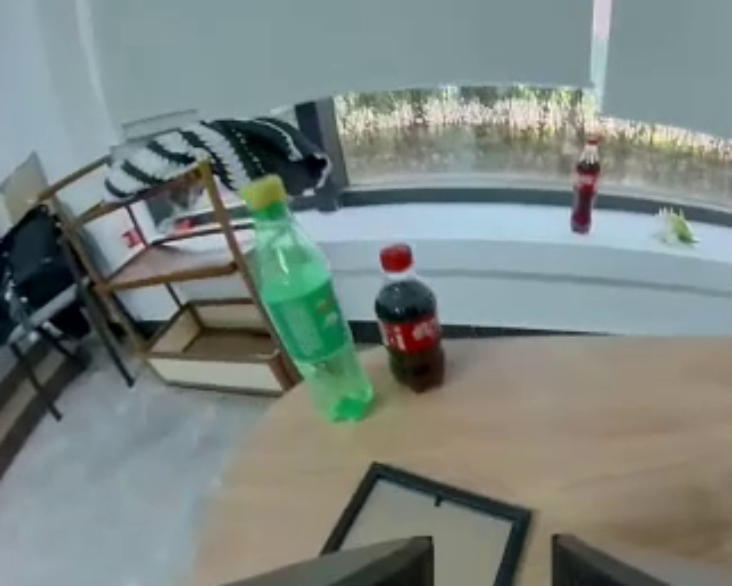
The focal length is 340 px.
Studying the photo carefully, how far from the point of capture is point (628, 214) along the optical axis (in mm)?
890

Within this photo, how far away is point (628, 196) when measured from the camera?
0.894 meters

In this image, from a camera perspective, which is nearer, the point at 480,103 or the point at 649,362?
the point at 649,362

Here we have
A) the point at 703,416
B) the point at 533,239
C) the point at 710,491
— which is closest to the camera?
the point at 710,491

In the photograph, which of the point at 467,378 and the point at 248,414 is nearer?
the point at 467,378

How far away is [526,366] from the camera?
37.3cm

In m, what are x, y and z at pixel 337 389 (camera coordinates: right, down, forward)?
(-0.032, 0.096, 0.351)

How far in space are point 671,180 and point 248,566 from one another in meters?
1.412

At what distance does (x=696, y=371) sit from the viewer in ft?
0.927

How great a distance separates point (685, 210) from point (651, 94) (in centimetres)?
41.2

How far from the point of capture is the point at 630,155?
89.3cm

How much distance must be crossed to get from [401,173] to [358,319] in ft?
1.765

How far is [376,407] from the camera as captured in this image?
38.5cm

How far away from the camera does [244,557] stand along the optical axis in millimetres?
272

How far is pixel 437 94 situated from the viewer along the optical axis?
3.526 feet

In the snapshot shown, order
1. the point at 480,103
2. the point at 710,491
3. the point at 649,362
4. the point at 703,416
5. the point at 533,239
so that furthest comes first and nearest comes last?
the point at 480,103 > the point at 533,239 > the point at 649,362 > the point at 703,416 > the point at 710,491

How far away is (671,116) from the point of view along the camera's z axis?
2.188ft

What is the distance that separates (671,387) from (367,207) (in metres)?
1.111

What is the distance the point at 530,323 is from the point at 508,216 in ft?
1.099

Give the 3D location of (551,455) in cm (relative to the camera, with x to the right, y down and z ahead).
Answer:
(16.8, 15.2, 26.5)

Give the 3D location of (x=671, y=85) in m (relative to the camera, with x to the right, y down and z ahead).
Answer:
(0.712, -0.615, 0.632)

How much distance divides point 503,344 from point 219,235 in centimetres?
105.5

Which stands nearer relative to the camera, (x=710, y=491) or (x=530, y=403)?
(x=710, y=491)
